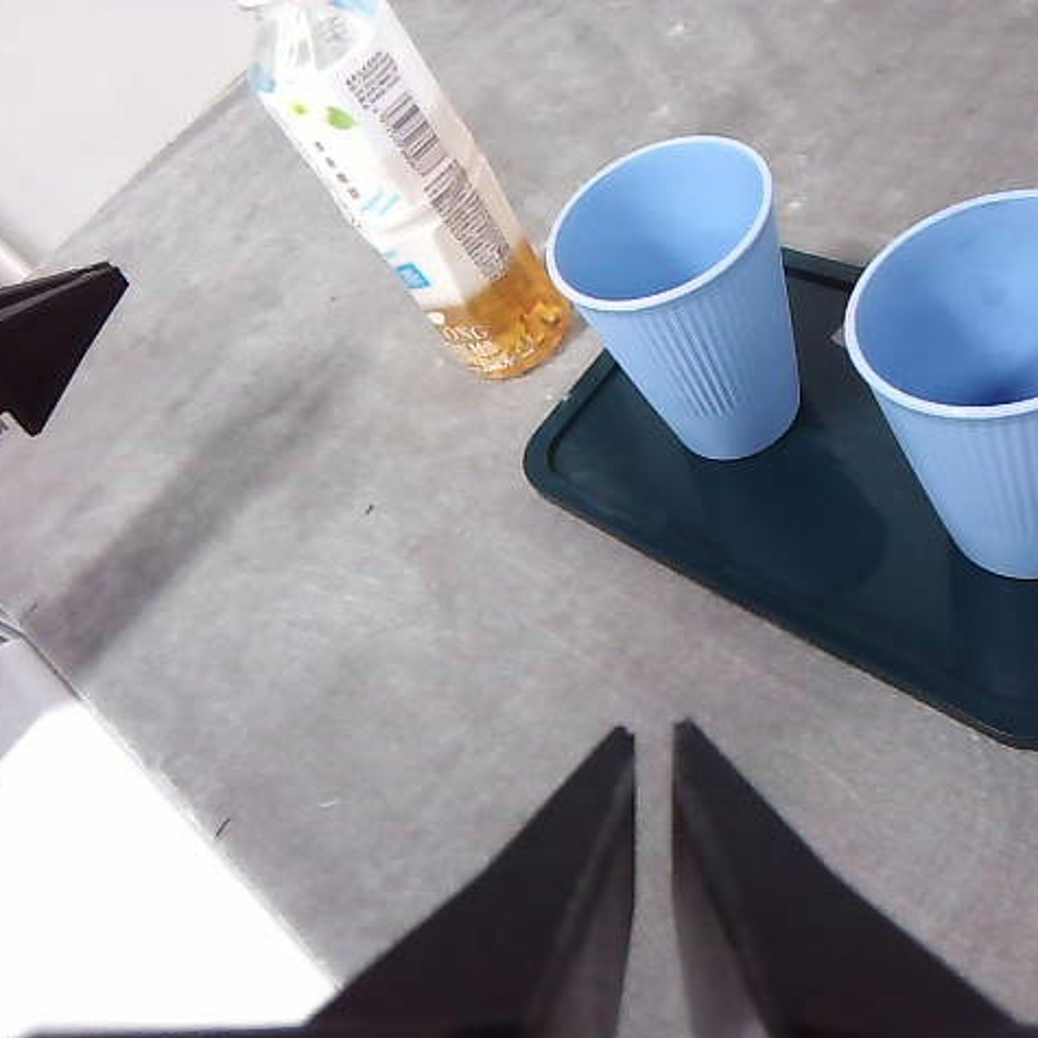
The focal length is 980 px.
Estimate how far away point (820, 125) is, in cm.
50.4
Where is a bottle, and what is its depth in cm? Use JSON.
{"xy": [337, 71], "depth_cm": 35.2}
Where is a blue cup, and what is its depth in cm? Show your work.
Pixel: (663, 250)
Edges: (649, 147), (691, 448)
Size in pixels = sqrt((691 - 649)^2 + (448 - 147)^2) = 304 px
True size: about 11.6 cm
Distance = focal length * true size / size in pixels = 980 * 11.6 / 304 = 37.4 cm
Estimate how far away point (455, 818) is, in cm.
37.1
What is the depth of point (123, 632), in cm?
49.5
